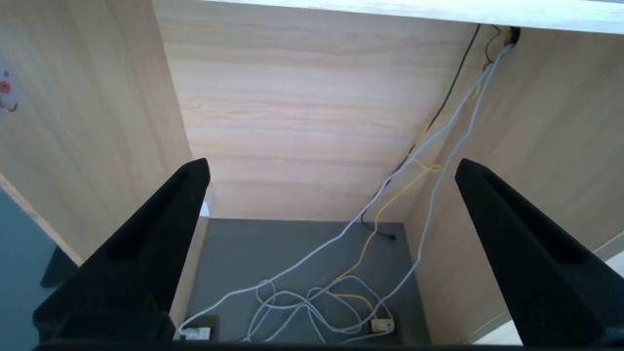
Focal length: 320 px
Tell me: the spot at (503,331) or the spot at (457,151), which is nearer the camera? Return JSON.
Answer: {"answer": "spot at (503,331)"}
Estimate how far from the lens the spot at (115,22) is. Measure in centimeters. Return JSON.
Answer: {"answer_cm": 52.0}
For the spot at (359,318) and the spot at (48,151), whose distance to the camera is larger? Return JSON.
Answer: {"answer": "spot at (359,318)"}
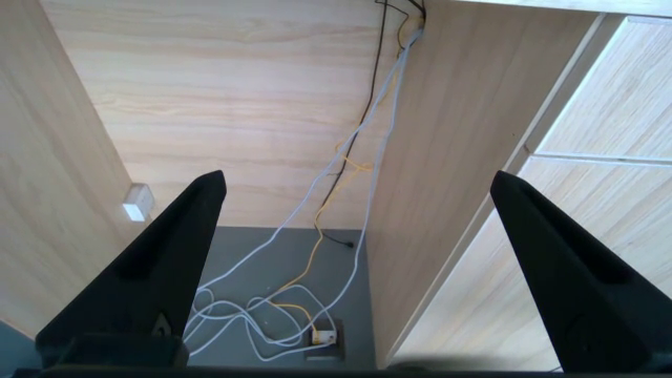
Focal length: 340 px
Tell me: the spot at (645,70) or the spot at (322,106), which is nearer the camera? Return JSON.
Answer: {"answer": "spot at (645,70)"}
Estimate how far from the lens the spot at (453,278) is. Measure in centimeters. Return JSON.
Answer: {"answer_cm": 51.1}
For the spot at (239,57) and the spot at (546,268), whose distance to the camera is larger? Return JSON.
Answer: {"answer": "spot at (239,57)"}
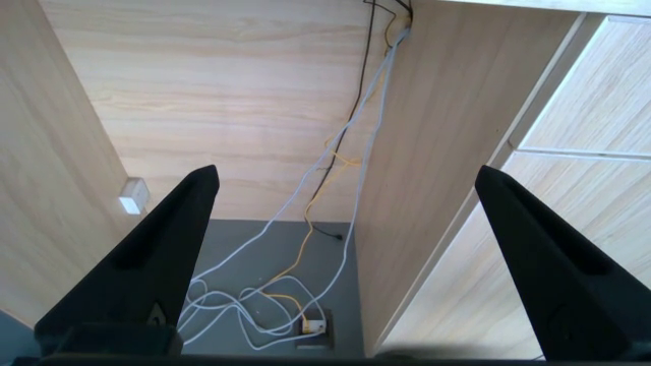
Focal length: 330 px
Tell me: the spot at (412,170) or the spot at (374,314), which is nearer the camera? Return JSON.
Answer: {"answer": "spot at (412,170)"}
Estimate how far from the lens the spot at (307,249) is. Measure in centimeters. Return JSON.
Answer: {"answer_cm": 111.0}
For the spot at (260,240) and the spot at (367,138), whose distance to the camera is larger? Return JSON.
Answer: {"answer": "spot at (260,240)"}
